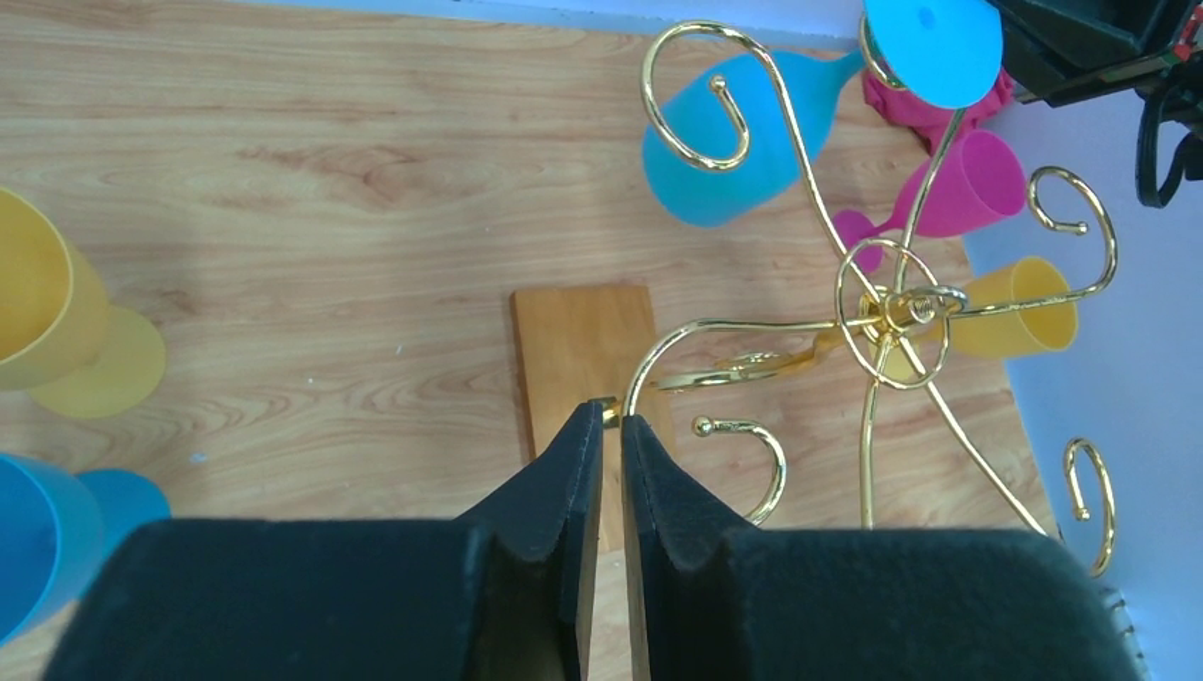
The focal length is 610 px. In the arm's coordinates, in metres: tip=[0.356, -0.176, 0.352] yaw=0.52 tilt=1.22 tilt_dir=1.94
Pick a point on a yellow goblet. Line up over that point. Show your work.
Yellow goblet: at (81, 346)
Going straight down, the gripper lands at: (438, 502)
Error right in the picture ~ -0.183 m
Error up in the picture ~ 0.054 m
Picture right, in the arm's axes = (cos(yaw), sin(yaw)) = (cos(0.52), sin(0.52)) = (0.868, 0.497)
Picture up, in the arm's axes = (-sin(yaw), cos(yaw)) = (-0.497, 0.868)
Move = error right * picture right + error up * picture up = -0.183 * (0.868, 0.497) + 0.054 * (-0.497, 0.868) = (-0.186, -0.044) m
Goal = tip + move = (0.356, -0.176) + (-0.186, -0.044) = (0.170, -0.220) m
Distance to move = sqrt((-0.186)**2 + (-0.044)**2) = 0.191 m
Already lined up (within 0.02 m)? 0.191 >= 0.02, so no
